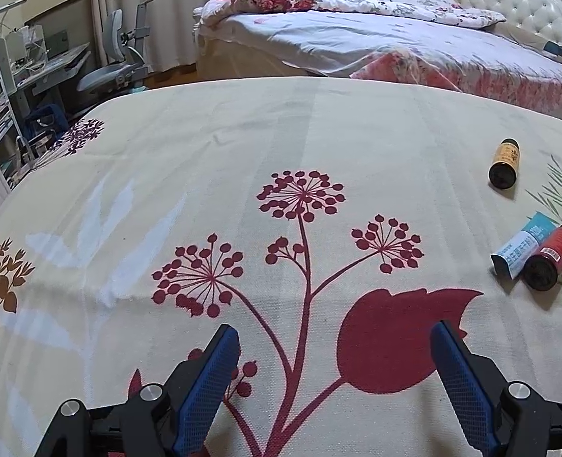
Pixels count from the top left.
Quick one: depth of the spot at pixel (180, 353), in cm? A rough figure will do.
The picture puts the spot at pixel (180, 353) at a depth of 13 cm.
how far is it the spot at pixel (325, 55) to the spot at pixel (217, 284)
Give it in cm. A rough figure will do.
The spot at pixel (217, 284) lies at a distance from the spot at pixel (325, 55) of about 64 cm.
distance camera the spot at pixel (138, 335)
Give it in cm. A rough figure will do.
The spot at pixel (138, 335) appears at a camera distance of 14 cm.
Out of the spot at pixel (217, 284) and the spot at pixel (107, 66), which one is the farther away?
Of the spot at pixel (217, 284) and the spot at pixel (107, 66), the more remote from the camera is the spot at pixel (107, 66).
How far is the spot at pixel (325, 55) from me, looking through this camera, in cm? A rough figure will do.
The spot at pixel (325, 55) has a depth from the camera of 63 cm.
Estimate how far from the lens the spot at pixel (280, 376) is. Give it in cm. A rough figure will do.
Seen from the camera, the spot at pixel (280, 376) lies at a depth of 12 cm.
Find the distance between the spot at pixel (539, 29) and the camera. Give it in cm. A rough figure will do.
The spot at pixel (539, 29) appears at a camera distance of 126 cm.
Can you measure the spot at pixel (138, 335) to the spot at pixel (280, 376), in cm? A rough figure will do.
A string stretched from the spot at pixel (138, 335) to the spot at pixel (280, 376) would measure 8 cm.
